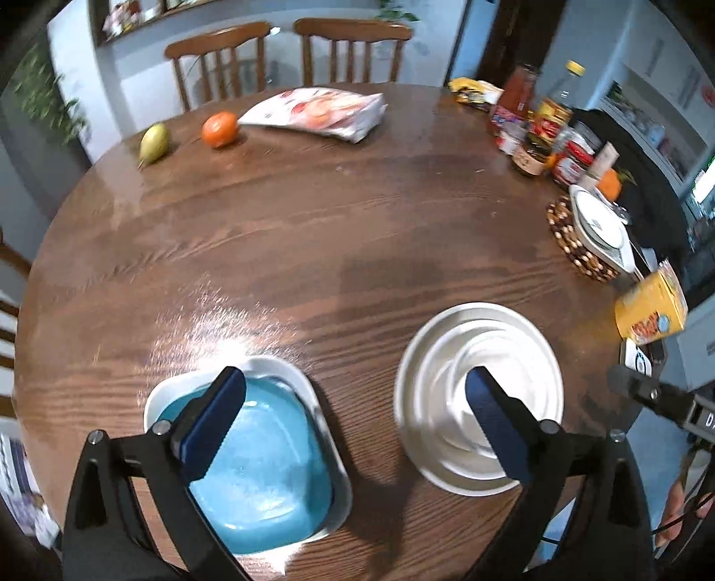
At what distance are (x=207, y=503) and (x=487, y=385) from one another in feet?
0.710

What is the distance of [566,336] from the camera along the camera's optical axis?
25.6cm

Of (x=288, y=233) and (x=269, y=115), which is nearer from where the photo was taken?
(x=288, y=233)

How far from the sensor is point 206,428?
74mm

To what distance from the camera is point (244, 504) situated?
14.5cm

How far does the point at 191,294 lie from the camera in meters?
0.236

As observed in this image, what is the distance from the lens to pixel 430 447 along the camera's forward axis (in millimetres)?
147

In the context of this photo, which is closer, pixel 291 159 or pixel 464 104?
pixel 291 159

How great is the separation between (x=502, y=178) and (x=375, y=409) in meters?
0.400

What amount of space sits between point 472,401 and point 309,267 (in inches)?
7.87

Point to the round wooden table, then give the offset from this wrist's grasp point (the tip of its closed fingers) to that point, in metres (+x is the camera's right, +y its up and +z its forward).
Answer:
[313, 233], offset (-0.048, 0.097, 0.152)

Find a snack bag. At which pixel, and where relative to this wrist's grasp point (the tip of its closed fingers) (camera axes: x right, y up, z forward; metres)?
(317, 112), offset (-0.059, 0.295, 0.202)

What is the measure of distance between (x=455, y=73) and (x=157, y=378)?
3.828m

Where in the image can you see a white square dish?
(299, 386)

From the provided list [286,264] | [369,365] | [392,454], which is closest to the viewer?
[392,454]

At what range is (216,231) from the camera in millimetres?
273

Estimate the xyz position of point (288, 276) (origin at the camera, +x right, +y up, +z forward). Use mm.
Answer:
(-67, 15, 256)

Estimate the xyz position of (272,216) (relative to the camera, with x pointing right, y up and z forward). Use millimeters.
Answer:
(-97, 85, 290)

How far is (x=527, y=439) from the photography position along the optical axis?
0.203 ft

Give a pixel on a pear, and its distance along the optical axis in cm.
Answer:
(154,143), 30.1 cm

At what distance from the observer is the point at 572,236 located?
30.5cm

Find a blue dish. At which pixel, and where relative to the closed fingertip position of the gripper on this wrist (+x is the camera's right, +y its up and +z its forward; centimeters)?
(264,469), offset (-7.1, -9.8, 3.4)
